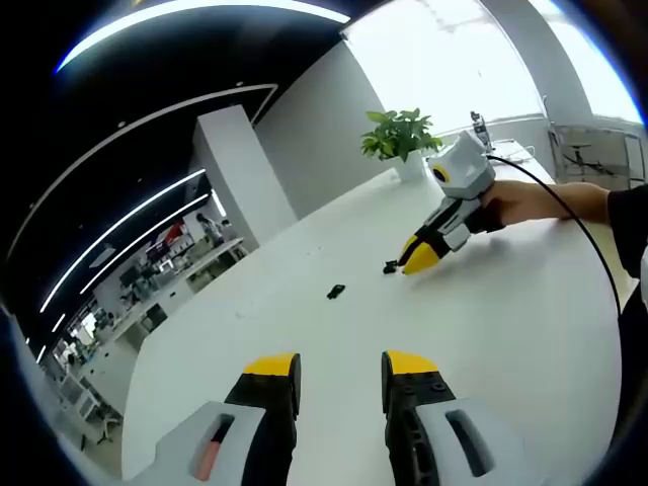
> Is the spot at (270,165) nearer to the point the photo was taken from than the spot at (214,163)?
No.
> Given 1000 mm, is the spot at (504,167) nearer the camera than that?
Yes.
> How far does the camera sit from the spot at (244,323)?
380 mm.
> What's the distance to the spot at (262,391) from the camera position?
67 mm.
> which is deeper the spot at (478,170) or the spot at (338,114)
The spot at (338,114).
